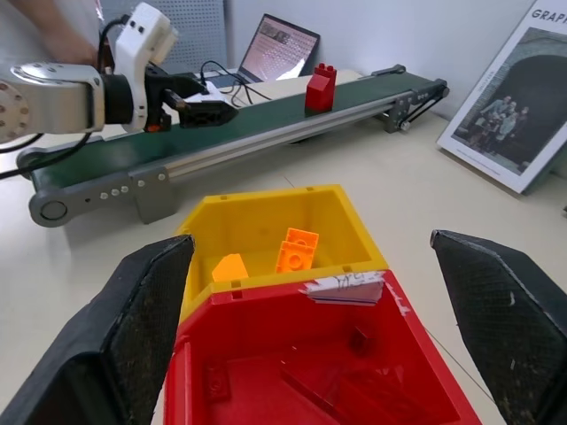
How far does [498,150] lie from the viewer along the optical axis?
53.5 centimetres

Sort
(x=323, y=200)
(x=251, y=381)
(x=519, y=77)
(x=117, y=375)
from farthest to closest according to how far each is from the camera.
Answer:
(x=519, y=77) → (x=323, y=200) → (x=251, y=381) → (x=117, y=375)

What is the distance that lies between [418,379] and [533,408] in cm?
17.8

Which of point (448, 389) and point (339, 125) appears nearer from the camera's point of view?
point (448, 389)

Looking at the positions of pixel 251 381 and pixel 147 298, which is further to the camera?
pixel 251 381

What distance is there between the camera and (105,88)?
1.076 feet

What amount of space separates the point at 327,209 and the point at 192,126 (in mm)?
171

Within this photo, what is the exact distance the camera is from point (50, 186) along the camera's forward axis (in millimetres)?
347

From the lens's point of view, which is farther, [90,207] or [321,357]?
[90,207]

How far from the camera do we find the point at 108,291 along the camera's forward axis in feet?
0.22

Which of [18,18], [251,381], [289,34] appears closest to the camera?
[251,381]

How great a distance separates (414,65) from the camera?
2.529ft

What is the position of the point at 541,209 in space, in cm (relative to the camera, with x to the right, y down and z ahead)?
(37.9, -0.5, 49.6)

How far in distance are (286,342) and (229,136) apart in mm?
279

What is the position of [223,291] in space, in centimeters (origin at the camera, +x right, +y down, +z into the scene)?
(-3.8, 5.5, 24.2)

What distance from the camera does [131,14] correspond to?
0.34m

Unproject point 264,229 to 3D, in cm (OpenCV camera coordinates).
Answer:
(-1.5, 1.8, 37.0)

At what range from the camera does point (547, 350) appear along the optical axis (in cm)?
6.0

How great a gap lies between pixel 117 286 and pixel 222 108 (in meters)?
0.34

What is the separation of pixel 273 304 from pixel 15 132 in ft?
0.84

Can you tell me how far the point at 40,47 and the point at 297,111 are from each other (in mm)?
671

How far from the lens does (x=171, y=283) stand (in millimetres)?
85

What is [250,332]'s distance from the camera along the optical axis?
0.26 metres
